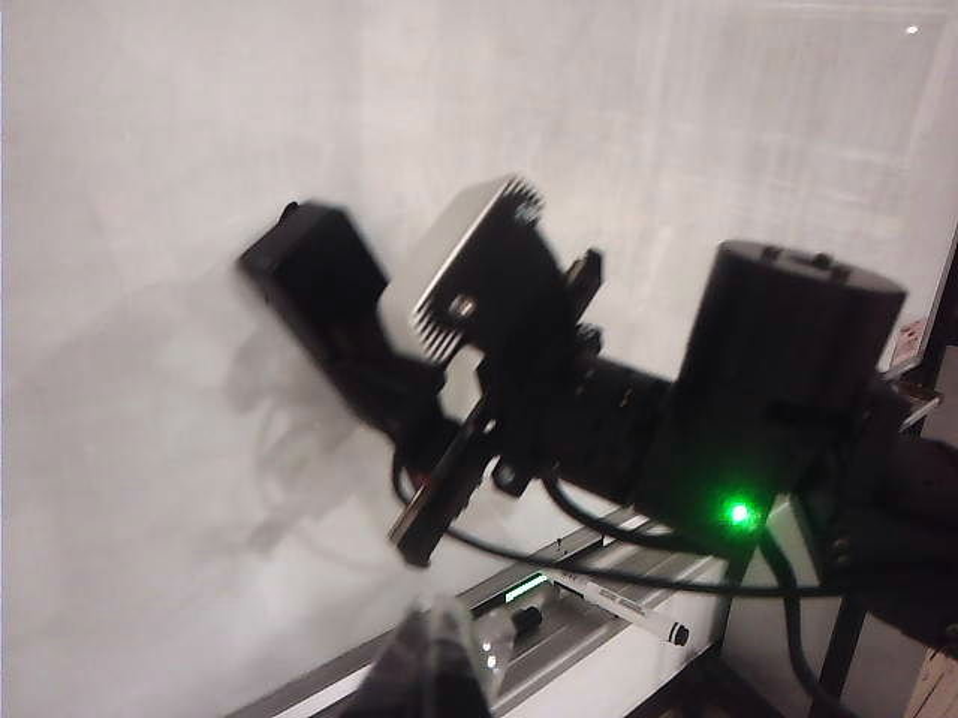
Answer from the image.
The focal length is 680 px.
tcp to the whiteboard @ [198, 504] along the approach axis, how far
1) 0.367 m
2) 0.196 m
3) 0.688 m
2)
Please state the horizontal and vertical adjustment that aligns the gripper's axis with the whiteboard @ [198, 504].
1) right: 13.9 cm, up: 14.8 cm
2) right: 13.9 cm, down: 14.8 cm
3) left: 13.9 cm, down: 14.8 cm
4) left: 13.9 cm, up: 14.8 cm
3)
